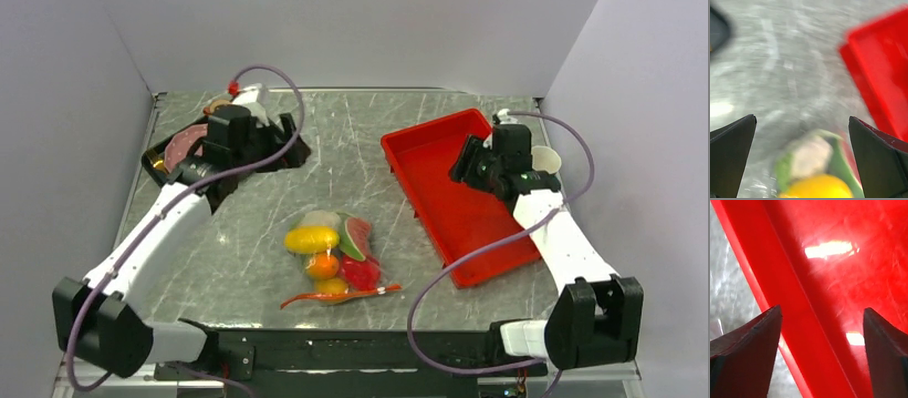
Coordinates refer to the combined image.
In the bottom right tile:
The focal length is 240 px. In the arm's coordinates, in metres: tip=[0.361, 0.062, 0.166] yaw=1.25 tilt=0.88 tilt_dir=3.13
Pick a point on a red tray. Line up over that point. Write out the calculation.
Red tray: at (885, 249)
Going straight down, the gripper lands at: (868, 293)
Error right in the image ≈ 0.020 m
Error up in the image ≈ 0.052 m
Image right, in the arm's axes = (cos(yaw), sin(yaw)) = (cos(1.25), sin(1.25)) = (0.315, 0.949)
Image up, in the arm's axes = (-sin(yaw), cos(yaw)) = (-0.949, 0.315)
Move = error right · image right + error up · image up = 0.020 · (0.315, 0.949) + 0.052 · (-0.949, 0.315) = (-0.043, 0.035) m
New position = tip + move = (0.361, 0.062) + (-0.043, 0.035) = (0.318, 0.097) m
Length of the move = √((-0.043)² + 0.035²) = 0.055 m
Lined up before the move (within 0.02 m)? 0.055 ≥ 0.02, so no
